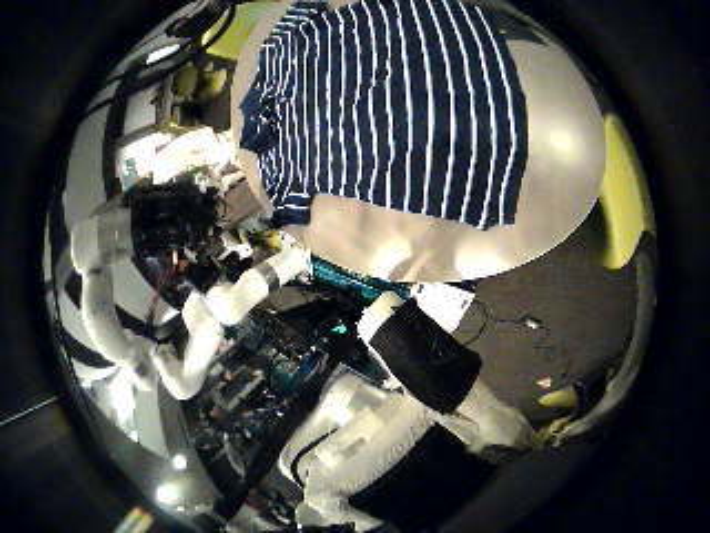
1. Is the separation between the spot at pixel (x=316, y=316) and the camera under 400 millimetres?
No.
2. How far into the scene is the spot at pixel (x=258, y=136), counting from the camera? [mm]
284 millimetres.
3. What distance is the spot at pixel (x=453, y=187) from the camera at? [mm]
188 millimetres.
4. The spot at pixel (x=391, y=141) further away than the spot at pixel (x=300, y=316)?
No.
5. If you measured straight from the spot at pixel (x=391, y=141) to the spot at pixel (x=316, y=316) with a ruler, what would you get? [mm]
499 millimetres.
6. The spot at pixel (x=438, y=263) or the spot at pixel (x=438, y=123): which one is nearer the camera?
The spot at pixel (x=438, y=123).
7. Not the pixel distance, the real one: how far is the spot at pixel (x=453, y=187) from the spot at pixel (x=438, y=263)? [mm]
127 millimetres.
